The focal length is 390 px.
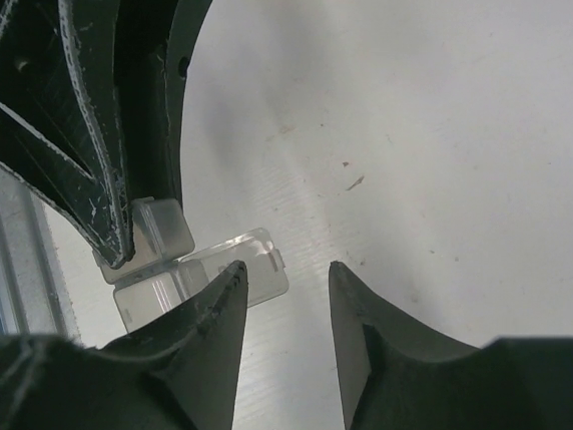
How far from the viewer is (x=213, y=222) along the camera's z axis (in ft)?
0.950

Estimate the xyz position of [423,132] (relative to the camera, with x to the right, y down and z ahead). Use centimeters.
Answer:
(9.9, -5.9, 28.0)

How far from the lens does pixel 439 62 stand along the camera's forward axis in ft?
0.948

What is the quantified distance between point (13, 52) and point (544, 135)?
0.303m

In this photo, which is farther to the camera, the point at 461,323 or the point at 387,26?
the point at 387,26

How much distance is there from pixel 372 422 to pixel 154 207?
0.120m

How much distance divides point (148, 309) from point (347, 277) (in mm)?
85

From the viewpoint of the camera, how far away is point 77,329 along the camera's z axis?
0.954 feet

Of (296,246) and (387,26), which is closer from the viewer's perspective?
(296,246)

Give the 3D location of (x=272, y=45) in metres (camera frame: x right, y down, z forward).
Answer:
(-0.011, -0.134, 0.311)

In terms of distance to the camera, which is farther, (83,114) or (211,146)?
(211,146)

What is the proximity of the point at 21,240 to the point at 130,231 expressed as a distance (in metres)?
0.220

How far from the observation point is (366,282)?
265mm

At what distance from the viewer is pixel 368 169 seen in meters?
0.280

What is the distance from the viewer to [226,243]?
28.4cm

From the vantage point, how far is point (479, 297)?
0.829ft

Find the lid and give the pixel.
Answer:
[255, 264]

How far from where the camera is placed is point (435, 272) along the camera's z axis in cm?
26.0
